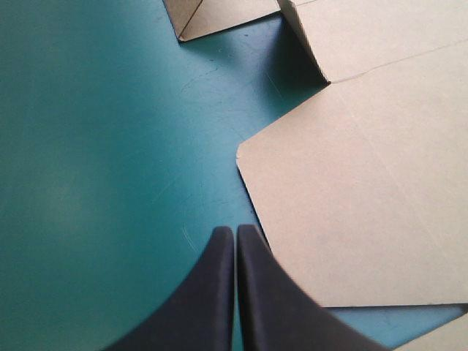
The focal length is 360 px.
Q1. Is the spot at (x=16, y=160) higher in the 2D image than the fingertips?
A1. yes

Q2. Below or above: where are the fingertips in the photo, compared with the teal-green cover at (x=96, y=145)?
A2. below

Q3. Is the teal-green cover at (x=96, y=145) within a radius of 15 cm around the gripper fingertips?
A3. no

